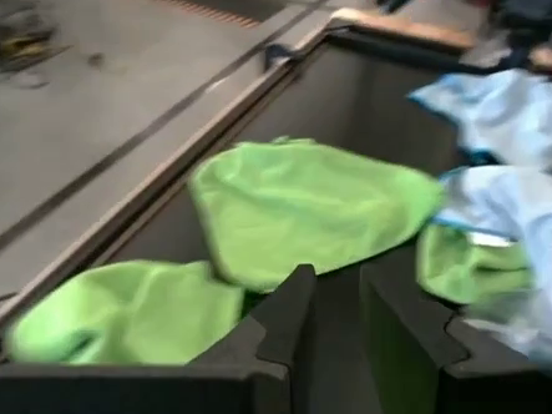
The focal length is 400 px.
what depth is point 30,173 at
I need it in centimetres.
Answer: 192.1
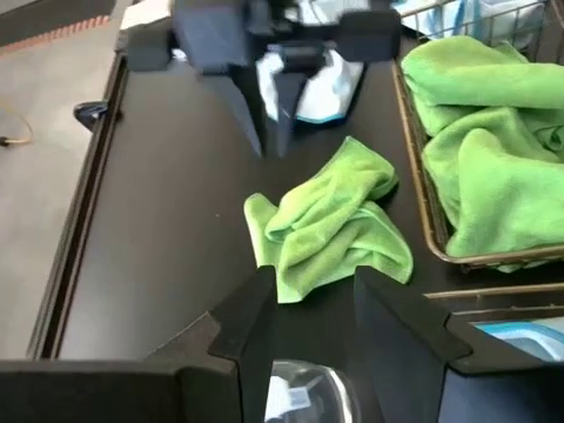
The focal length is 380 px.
what depth is point 95,232 at
I need it in centimetres.
Answer: 61.7
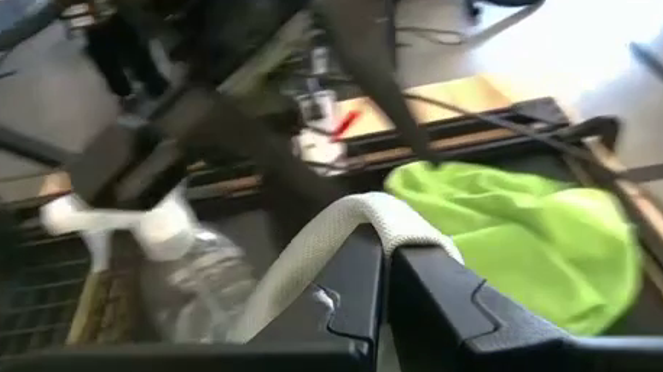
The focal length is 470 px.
what depth is point 430,200 at
I need it in centimetres.
Answer: 51.8
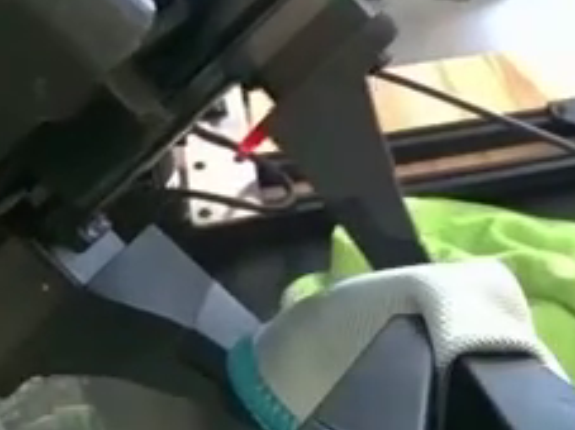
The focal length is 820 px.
what depth is point 170,132 at
I need it in centimetres.
Answer: 16.4
